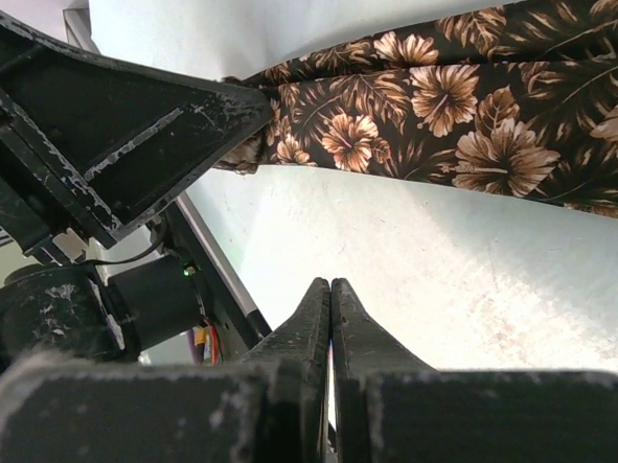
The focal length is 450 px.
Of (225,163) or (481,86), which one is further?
(225,163)

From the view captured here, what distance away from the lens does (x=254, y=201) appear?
10.39 inches

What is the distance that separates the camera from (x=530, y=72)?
101 millimetres

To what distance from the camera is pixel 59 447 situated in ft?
0.105

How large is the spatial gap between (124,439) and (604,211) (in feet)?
0.358

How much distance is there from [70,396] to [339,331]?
0.065 m

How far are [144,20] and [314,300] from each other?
0.889 feet

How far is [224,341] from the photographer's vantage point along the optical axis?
36.4cm

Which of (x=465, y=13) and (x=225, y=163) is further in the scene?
(x=225, y=163)

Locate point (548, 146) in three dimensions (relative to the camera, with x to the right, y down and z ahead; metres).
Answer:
(0.056, -0.020, 0.103)

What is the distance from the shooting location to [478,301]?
6.00 inches

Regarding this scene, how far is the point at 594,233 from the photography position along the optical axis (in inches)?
4.46

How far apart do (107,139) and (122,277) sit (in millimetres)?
201

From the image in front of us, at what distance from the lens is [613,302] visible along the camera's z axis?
0.377ft

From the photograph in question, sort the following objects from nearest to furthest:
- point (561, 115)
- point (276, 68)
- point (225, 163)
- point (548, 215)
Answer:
point (561, 115) → point (548, 215) → point (276, 68) → point (225, 163)

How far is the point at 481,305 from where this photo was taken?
15.2 centimetres

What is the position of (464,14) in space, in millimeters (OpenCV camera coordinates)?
(41, -57, 116)

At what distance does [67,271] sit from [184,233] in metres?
0.086

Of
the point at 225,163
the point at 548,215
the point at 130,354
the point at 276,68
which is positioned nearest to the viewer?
the point at 548,215

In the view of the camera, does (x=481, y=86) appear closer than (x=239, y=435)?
No

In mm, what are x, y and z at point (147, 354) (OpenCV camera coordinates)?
(-128, 99, 365)

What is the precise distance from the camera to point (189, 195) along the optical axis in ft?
1.144

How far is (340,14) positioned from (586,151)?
101 millimetres
